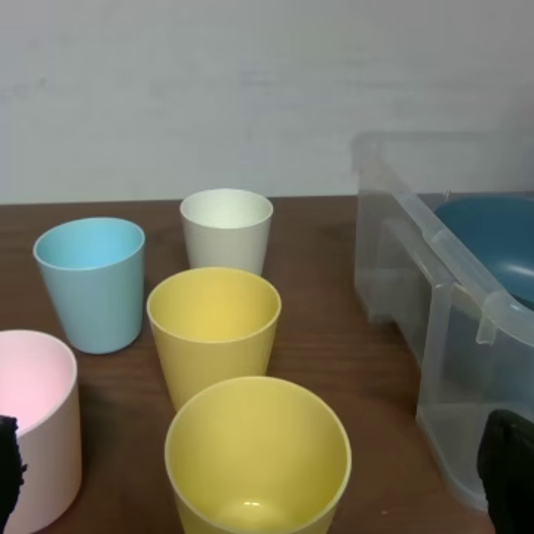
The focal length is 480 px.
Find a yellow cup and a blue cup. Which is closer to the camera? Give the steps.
Yellow cup: at (212, 306), depth: about 32.1 cm
Blue cup: at (86, 251), depth: about 37.4 cm
Comparison: 32.1 < 37.4
Closer to the camera: yellow cup
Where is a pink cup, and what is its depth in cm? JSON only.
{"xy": [5, 373], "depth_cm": 26.2}
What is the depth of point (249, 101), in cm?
56.2
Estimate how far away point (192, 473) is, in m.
0.223
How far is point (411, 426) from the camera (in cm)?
31.1
